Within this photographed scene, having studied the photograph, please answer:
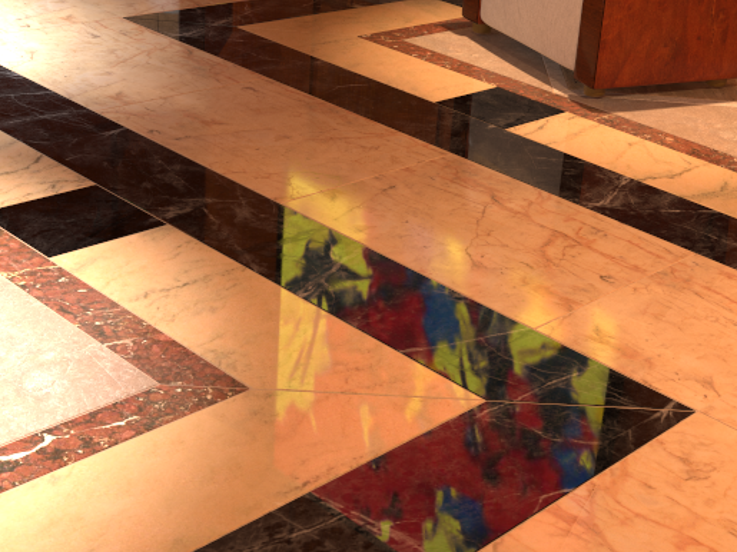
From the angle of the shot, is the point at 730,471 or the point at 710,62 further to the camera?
the point at 710,62

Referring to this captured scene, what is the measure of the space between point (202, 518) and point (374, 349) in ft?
1.59

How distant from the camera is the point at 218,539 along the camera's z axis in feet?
5.26

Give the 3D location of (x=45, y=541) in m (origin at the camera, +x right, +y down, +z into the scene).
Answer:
(-0.38, 0.31, 1.59)

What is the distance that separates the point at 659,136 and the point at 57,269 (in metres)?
1.52

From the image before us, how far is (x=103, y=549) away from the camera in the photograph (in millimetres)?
1578

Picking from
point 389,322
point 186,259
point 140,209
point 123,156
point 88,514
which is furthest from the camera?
point 123,156

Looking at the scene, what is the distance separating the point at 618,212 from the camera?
2.60 m

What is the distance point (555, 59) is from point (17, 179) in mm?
1492

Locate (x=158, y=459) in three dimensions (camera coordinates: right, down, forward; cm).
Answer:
(-27, 24, 175)

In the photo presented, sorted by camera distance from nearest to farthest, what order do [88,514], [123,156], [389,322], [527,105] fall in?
[88,514]
[389,322]
[123,156]
[527,105]

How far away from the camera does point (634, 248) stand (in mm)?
2443

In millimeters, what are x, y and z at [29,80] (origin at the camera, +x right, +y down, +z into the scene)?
(-810, -472, 3126)

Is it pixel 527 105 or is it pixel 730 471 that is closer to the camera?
pixel 730 471

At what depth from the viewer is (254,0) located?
398cm

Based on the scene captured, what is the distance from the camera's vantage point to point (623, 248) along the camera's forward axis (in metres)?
2.44

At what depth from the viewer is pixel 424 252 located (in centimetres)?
237

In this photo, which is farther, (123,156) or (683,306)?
(123,156)

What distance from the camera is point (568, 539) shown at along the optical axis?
5.33 feet

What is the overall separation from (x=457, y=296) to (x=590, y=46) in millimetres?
1252

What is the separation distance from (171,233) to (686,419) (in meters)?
1.02

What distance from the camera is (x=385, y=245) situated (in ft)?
7.85

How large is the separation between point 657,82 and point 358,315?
5.01 feet
